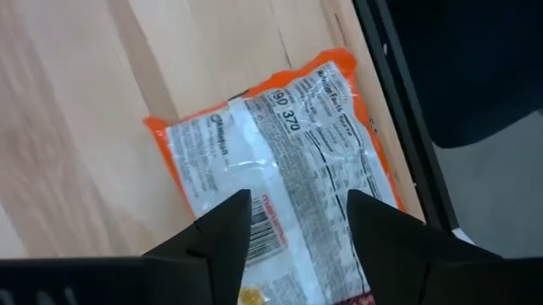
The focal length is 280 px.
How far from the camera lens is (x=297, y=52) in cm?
17.7

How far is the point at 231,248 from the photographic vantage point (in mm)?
75

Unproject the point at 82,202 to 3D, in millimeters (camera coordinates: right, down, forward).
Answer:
(-112, 28, 159)

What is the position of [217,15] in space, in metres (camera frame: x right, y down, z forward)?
(-0.035, -0.085, 0.167)

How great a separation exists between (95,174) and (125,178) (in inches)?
0.66

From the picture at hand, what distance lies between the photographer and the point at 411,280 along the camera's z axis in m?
0.07

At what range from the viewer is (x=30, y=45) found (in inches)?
5.89

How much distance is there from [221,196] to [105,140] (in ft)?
0.27

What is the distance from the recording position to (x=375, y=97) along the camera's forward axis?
18.9cm

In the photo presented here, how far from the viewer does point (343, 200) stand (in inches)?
5.99

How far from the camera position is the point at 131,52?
0.16 meters

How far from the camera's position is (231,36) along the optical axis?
0.17 m

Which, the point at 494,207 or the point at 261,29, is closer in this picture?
the point at 261,29

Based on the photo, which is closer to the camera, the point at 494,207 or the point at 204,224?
the point at 204,224

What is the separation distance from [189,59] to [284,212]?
106mm

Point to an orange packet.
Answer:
(280, 169)

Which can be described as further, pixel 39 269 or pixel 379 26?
pixel 379 26

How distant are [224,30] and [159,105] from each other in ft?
0.20
